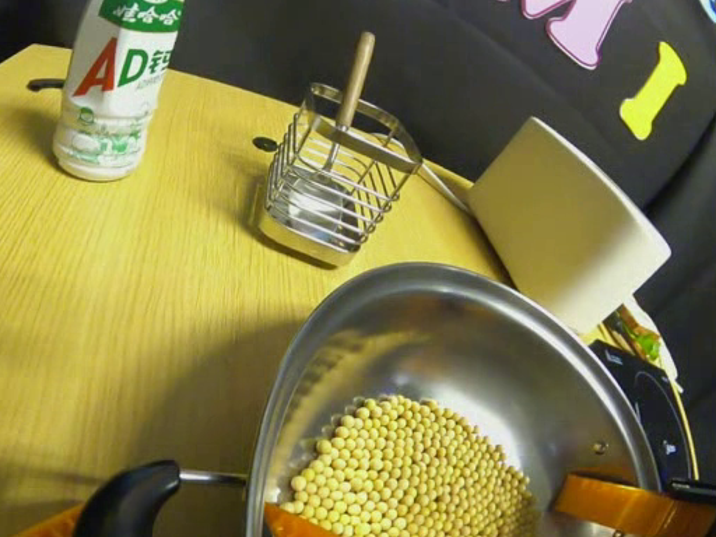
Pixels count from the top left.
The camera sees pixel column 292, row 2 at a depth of fifty centimetres.
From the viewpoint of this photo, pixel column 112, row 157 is twenty-three centimetres away.
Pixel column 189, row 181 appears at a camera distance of thirty centimetres.
